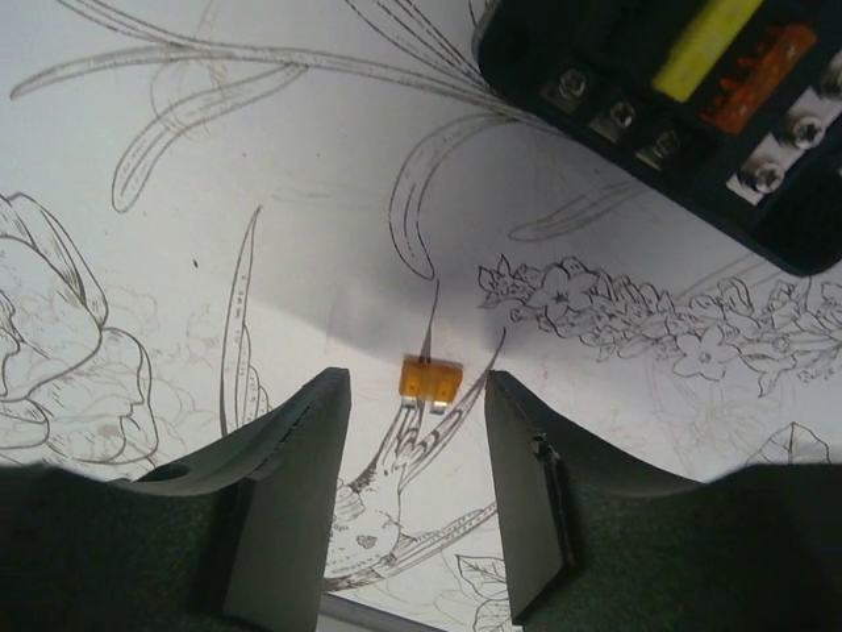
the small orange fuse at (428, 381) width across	0.019 m
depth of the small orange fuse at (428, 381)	0.165 m
